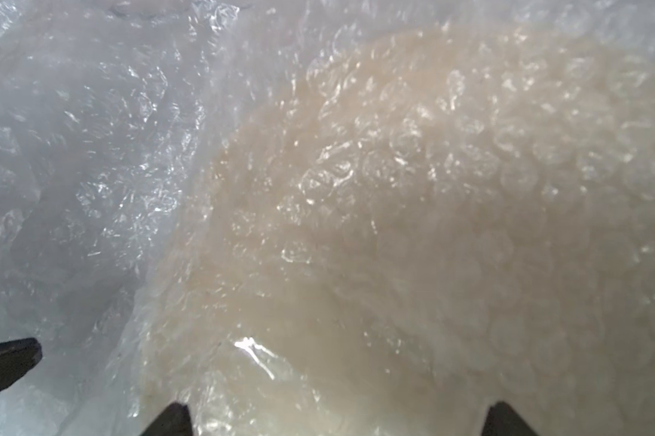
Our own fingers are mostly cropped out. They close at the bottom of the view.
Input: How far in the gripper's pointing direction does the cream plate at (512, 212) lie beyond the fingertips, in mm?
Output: Around 57 millimeters to go.
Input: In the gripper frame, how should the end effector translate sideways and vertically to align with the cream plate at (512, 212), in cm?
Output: It's 5.8 centimeters right and 2.2 centimeters up in the gripper's frame.
